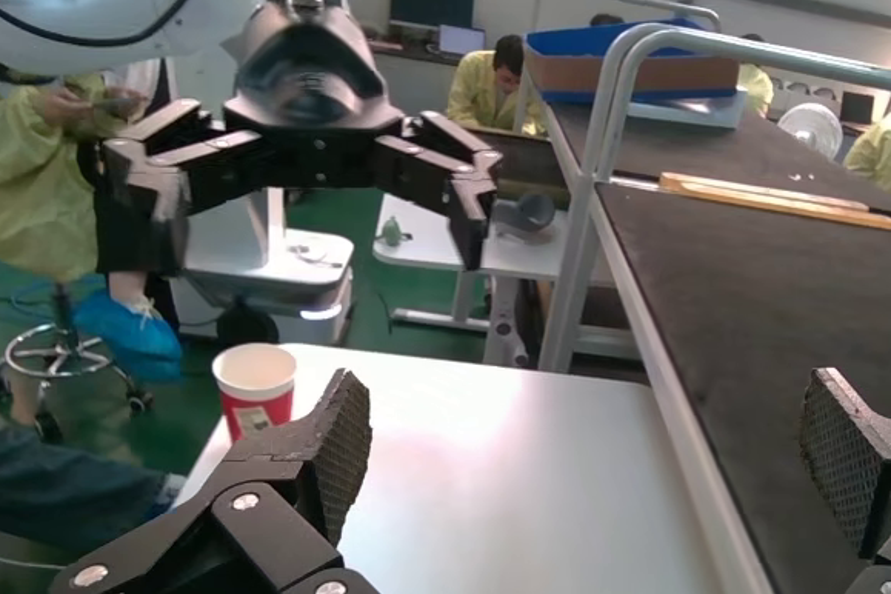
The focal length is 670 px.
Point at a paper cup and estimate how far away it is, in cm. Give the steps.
Pixel: (254, 368)
Edge pixels: (221, 397), (294, 379)
Size in the image = √((294 − 221)² + (397 − 379)²) = 75 px
Actual size ≈ 7.5 cm
Depth = focal length × actual size / size in the image = 670 × 7.5 / 75 = 67.0 cm
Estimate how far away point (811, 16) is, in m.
4.152
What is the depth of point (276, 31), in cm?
31.9
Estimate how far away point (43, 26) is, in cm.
45.9
